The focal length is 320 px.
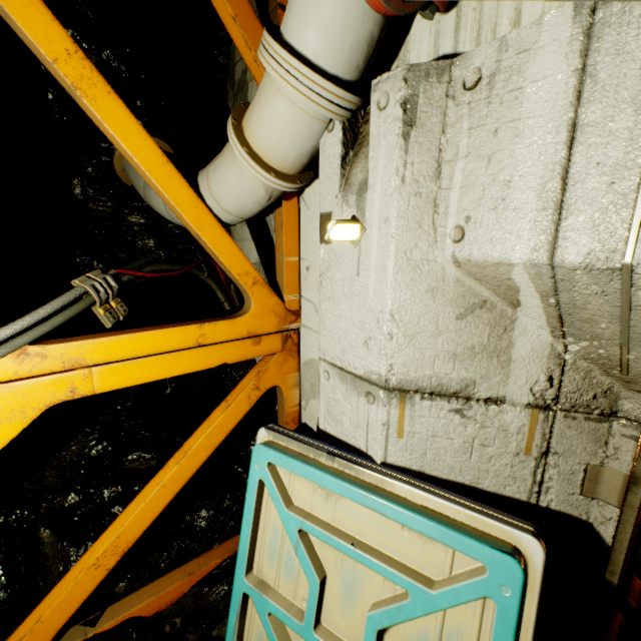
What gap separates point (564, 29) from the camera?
1.08m

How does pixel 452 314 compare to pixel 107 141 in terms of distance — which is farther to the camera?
pixel 107 141

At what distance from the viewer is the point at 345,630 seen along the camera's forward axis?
174 cm

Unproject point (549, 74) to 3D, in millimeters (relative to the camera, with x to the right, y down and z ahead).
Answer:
(809, -869, 1133)

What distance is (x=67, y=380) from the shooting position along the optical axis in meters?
2.12

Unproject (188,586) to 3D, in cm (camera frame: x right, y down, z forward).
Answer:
(-123, 248, 299)

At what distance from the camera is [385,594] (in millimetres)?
1641

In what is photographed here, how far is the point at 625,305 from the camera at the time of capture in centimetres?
116

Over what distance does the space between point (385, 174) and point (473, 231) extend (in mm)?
519

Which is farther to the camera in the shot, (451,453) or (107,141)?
(107,141)

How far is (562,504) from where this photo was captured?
5.55ft

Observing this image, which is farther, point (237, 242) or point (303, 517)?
point (237, 242)

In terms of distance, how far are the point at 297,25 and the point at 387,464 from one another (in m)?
2.36

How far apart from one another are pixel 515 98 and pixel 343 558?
2.32 metres

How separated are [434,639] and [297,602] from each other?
0.80 metres

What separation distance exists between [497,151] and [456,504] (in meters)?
1.58

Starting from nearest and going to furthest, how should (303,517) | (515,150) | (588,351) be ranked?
(515,150) < (588,351) < (303,517)

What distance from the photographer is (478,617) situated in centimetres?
142

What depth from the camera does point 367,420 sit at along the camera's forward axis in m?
1.96

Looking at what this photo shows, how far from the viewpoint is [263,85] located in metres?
1.78

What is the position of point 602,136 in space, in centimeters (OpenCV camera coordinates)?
(92, -60, 105)

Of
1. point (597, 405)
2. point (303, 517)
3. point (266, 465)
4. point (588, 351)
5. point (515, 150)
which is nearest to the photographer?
point (515, 150)

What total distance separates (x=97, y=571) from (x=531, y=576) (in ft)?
9.72
